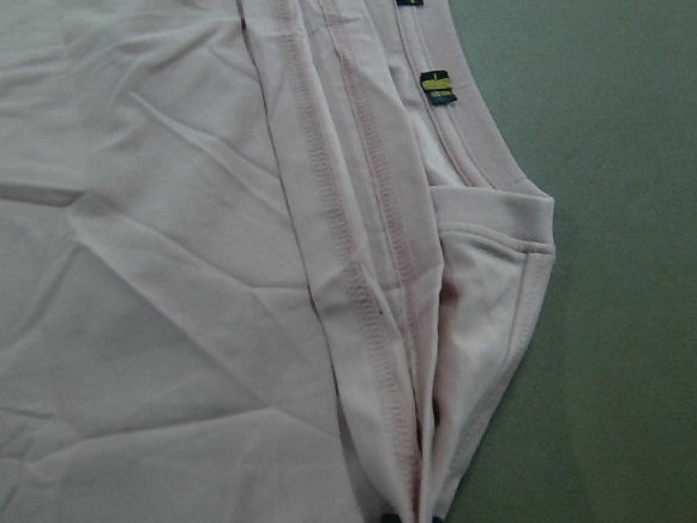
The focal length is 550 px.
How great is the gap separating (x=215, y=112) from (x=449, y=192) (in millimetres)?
99

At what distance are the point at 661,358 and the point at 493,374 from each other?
0.058m

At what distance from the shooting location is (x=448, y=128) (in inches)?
8.63

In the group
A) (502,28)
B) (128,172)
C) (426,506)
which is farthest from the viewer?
(502,28)

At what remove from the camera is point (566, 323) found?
190mm

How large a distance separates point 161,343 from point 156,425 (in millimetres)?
26

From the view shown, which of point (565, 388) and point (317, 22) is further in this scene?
point (317, 22)

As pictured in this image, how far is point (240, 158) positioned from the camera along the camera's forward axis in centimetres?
21.5

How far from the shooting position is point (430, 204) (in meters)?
0.207

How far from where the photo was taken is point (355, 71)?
230 mm

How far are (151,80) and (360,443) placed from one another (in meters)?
0.165

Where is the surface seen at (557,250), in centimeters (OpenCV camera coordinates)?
(7.6, -0.4, 20.0)

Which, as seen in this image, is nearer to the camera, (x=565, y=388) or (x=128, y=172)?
(x=565, y=388)

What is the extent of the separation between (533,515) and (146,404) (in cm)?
12.6

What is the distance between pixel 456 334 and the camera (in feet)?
0.619

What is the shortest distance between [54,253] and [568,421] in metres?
0.186

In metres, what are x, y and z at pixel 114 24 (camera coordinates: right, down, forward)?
(-0.101, -0.103, 0.241)

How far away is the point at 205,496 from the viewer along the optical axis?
17.2 cm

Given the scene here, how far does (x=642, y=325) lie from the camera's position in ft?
0.623

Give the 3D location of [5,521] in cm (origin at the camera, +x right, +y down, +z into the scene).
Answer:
(-10.3, 7.8, 17.0)

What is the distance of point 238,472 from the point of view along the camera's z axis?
0.175m

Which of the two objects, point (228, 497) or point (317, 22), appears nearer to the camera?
point (228, 497)

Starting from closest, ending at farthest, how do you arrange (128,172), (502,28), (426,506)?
1. (426,506)
2. (128,172)
3. (502,28)
